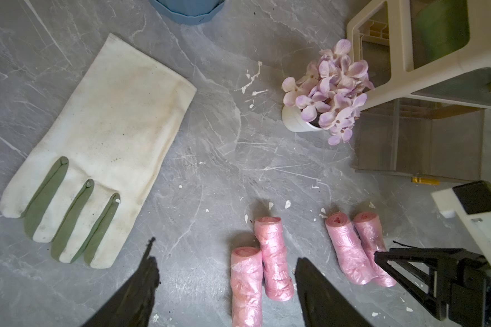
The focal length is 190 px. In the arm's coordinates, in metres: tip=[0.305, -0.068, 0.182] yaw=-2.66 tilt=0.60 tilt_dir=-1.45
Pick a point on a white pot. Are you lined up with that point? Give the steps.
White pot: at (292, 120)
Where the gripper would land if it went straight down: (195, 212)
Gap right in the image: about 0.139 m
Gap up in the image: about 0.125 m
Image right, in the arm's axes = (cos(yaw), sin(yaw)) = (cos(-2.66), sin(-2.66)) = (-0.886, -0.463)
Image up, in the arm's axes = (-sin(yaw), cos(yaw)) = (0.463, -0.886)
Move = gap right * image right + gap up * image up = 0.139 * (-0.886, -0.463) + 0.125 * (0.463, -0.886) = (-0.065, -0.175) m
Goal = tip + move = (0.305, -0.068) + (-0.065, -0.175) = (0.240, -0.243) m
Distance to move = sqrt((-0.065)^2 + (-0.175)^2) = 0.187 m
Lined up (within 0.02 m)? 0.187 >= 0.02, so no
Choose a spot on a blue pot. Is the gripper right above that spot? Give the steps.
Blue pot: at (188, 12)
Where the gripper would land if it went straight down: (195, 212)
Gap right in the image: about -0.015 m
Gap up in the image: about 0.256 m
Image right, in the arm's axes = (cos(yaw), sin(yaw)) = (cos(-2.66), sin(-2.66)) = (-0.886, -0.463)
Image up, in the arm's axes = (-sin(yaw), cos(yaw)) = (0.463, -0.886)
Move = gap right * image right + gap up * image up = -0.015 * (-0.886, -0.463) + 0.256 * (0.463, -0.886) = (0.132, -0.220) m
Goal = tip + move = (0.305, -0.068) + (0.132, -0.220) = (0.437, -0.288) m
Distance to move = sqrt(0.132^2 + (-0.220)^2) = 0.257 m
Lined up (within 0.02 m)? 0.257 >= 0.02, so no
